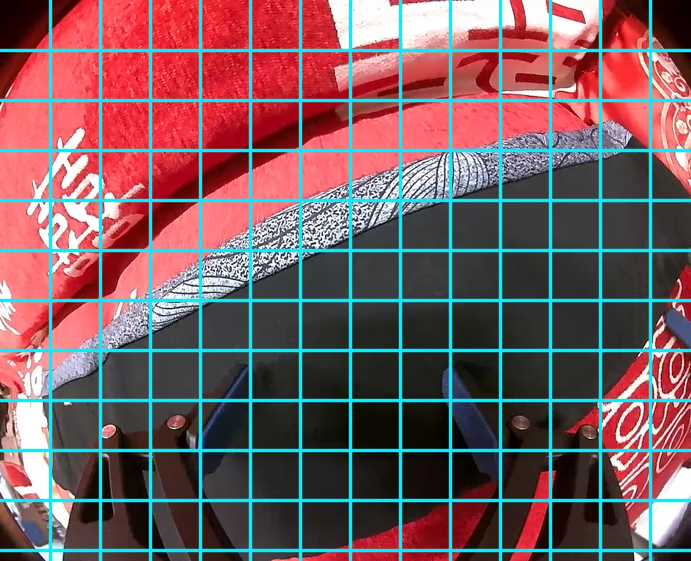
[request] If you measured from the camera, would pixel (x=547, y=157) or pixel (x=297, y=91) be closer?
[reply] Pixel (x=547, y=157).
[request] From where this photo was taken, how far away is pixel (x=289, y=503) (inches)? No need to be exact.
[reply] 4 inches.
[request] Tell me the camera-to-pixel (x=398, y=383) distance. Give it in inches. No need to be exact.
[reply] 4 inches.
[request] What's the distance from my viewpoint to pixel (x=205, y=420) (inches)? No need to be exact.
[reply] 3 inches.
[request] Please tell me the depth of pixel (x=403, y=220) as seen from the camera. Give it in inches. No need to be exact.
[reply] 5 inches.
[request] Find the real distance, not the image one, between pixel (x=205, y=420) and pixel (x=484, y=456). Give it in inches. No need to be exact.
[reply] 3 inches.
